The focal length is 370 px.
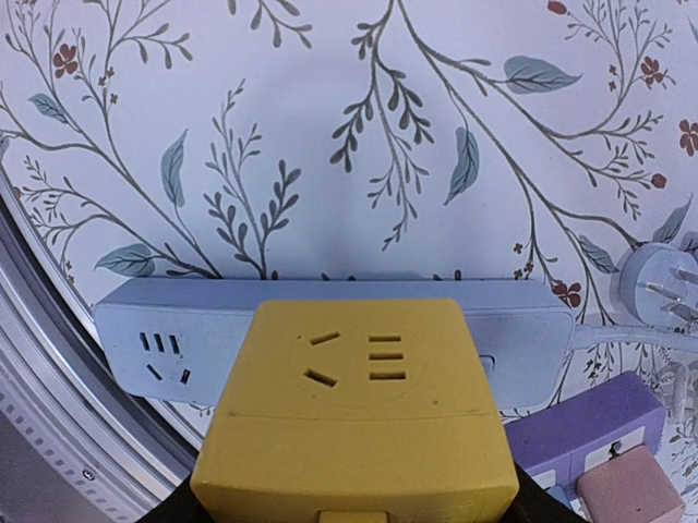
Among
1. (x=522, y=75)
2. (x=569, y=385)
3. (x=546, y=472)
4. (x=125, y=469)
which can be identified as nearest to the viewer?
(x=522, y=75)

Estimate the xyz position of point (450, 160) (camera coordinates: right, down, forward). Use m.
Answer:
(0.034, -0.034, 0.121)

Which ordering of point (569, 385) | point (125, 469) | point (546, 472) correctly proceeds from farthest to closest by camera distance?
point (125, 469), point (569, 385), point (546, 472)

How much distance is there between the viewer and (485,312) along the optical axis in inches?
4.36

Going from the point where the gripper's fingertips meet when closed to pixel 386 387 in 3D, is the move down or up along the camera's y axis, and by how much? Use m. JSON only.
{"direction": "up", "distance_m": 0.027}

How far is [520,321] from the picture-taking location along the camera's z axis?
0.364 feet

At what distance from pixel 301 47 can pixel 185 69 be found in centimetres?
4.3

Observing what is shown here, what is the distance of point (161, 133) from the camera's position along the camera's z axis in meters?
0.121

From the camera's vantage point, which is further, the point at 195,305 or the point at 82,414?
the point at 82,414

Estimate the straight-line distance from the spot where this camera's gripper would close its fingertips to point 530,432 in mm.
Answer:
105

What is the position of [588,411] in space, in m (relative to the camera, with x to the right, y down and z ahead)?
(0.113, 0.072, 0.142)

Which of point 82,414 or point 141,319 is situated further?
point 82,414

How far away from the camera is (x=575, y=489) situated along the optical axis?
13.6 cm

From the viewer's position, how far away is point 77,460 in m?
0.187

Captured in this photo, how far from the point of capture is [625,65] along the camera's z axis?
104 mm

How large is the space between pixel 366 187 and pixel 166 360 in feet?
0.309

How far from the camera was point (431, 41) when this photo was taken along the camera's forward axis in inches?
4.26

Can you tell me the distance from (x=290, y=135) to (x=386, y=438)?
0.098 metres

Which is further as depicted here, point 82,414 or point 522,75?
point 82,414

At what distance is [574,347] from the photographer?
0.471 feet

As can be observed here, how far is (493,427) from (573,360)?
11.5cm

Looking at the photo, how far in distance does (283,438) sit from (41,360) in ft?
0.647

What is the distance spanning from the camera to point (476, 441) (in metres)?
0.060

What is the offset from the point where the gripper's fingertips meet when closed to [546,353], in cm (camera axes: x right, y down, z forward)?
(6.7, -2.0, 2.2)

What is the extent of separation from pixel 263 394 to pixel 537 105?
0.410ft

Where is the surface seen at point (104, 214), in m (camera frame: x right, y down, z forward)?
(-0.103, -0.019, 0.131)

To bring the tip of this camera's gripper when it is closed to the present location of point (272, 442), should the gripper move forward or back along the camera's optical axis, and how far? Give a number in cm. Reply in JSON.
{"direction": "back", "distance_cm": 3.3}
